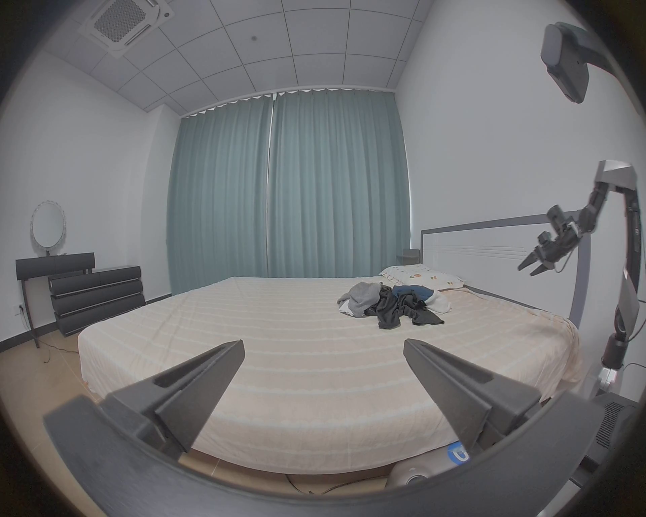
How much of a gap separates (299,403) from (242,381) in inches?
5.89

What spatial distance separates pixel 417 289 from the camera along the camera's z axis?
796 millimetres

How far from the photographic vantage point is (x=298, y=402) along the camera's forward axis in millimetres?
294

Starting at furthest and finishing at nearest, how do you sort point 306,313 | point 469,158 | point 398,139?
point 398,139 > point 469,158 > point 306,313

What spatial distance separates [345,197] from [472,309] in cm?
163.3

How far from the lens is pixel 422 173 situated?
1556mm

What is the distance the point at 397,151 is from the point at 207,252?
2.738 metres

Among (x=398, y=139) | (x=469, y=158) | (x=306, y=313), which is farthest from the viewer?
(x=398, y=139)

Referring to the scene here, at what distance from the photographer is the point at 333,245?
1.953m

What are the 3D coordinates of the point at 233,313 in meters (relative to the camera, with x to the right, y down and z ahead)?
(-0.419, 0.262, 0.751)

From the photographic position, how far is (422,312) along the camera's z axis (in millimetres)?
678

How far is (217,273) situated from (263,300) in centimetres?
144.3

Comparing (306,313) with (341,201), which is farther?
(341,201)

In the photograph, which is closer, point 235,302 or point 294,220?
point 235,302

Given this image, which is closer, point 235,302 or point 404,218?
point 235,302

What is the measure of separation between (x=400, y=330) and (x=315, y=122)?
93.47 inches

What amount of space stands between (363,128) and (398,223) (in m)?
1.280

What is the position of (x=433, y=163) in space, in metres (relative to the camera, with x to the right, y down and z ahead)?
(1.040, -0.881, 1.336)

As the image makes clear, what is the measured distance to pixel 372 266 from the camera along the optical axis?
197.9 centimetres

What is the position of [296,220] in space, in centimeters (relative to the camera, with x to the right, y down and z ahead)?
(-29.4, -42.6, 194.6)

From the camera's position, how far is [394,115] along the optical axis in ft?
5.962

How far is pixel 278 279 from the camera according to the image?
161.6 centimetres

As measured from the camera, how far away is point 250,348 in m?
0.479
